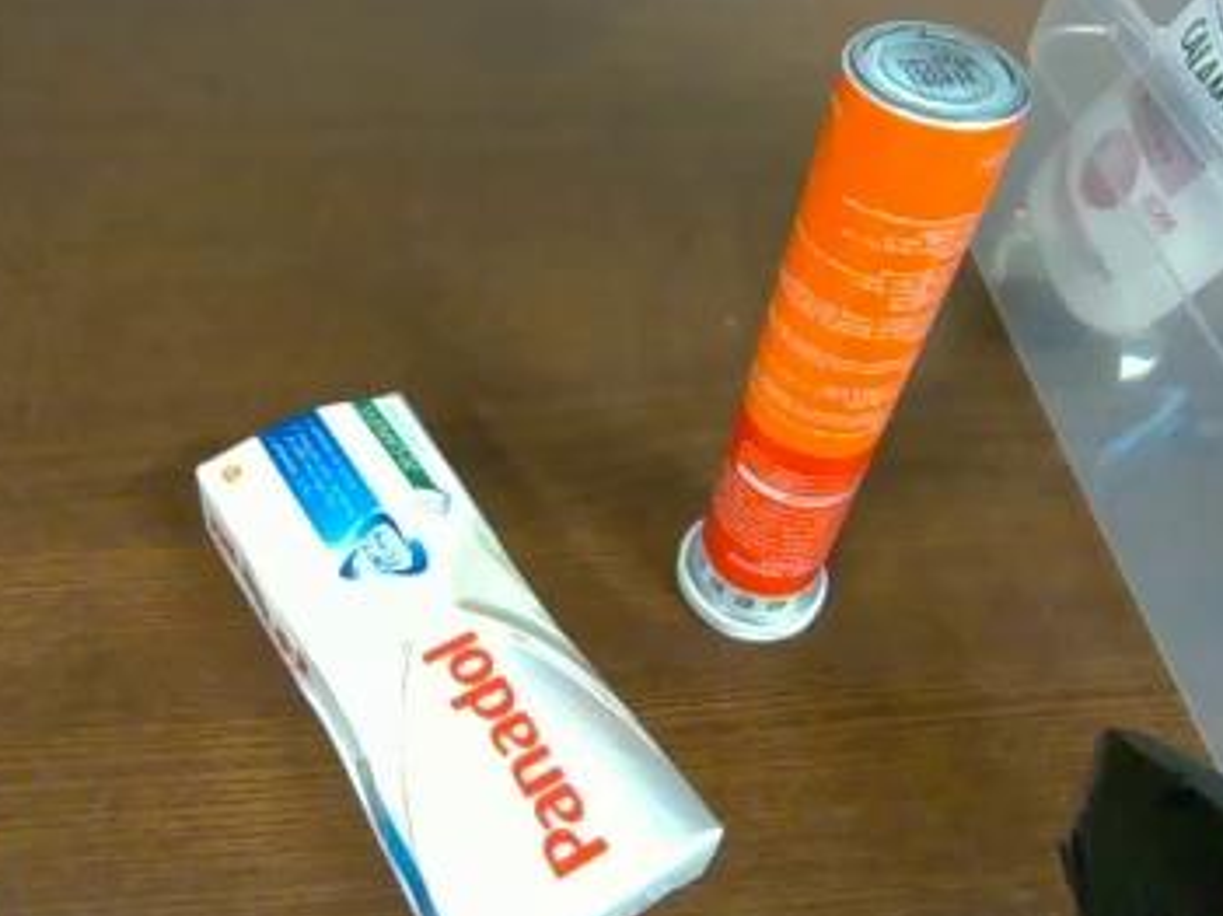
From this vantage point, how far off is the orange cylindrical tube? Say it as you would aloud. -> seven inches
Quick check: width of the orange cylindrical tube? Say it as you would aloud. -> one inch
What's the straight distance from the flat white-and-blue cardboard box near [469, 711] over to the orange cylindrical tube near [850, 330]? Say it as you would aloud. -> four inches
